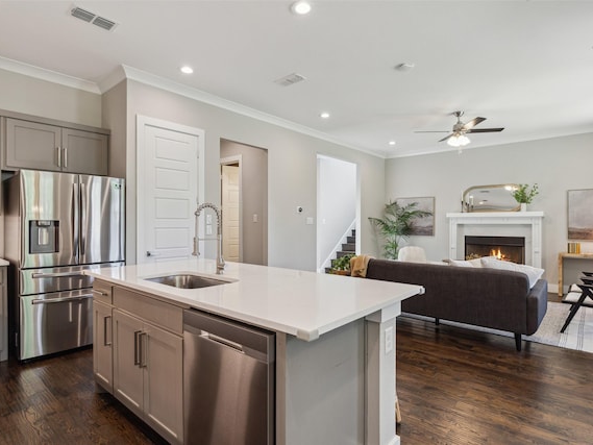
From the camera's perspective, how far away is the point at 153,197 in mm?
3813

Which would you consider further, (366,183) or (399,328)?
(366,183)

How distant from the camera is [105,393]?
2.44 metres

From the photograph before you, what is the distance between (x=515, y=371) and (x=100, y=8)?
437cm

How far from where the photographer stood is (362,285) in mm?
1905

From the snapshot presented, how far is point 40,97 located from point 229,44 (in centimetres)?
217

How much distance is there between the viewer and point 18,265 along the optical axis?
119 inches

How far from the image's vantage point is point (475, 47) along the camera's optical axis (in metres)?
3.13

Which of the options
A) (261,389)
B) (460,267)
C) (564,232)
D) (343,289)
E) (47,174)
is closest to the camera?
(261,389)

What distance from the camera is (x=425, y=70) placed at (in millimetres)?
3615

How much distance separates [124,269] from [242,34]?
2171mm

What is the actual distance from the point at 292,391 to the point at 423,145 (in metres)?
6.86

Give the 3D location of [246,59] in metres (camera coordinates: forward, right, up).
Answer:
(3.41, -0.50, 1.62)

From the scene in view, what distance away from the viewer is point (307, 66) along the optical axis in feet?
11.6

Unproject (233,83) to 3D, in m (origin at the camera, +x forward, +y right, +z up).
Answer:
(4.00, -0.73, 1.63)

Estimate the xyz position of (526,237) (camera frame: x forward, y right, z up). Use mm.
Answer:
(6410, 4291, -273)

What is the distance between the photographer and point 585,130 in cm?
593

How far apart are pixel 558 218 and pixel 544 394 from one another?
4.92m

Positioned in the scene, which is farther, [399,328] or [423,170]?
[423,170]

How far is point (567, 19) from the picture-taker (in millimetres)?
2711

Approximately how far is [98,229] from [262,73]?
7.73ft

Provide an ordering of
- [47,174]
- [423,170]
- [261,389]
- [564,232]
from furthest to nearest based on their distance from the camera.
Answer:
1. [423,170]
2. [564,232]
3. [47,174]
4. [261,389]

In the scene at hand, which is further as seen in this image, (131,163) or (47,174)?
(131,163)
